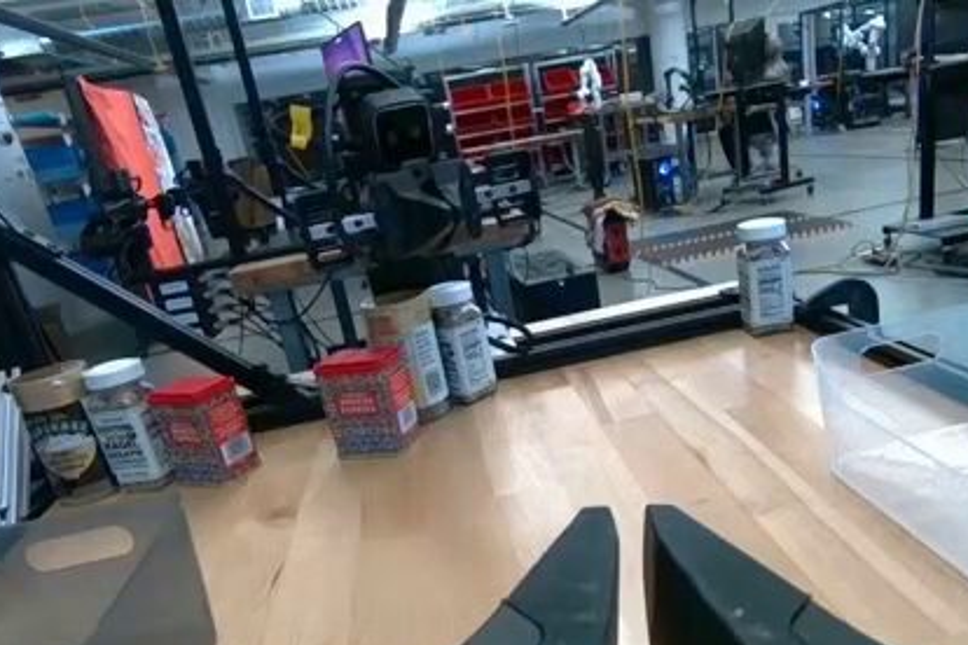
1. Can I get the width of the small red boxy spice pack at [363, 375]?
74 millimeters.
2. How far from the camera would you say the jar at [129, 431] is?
628 millimeters.
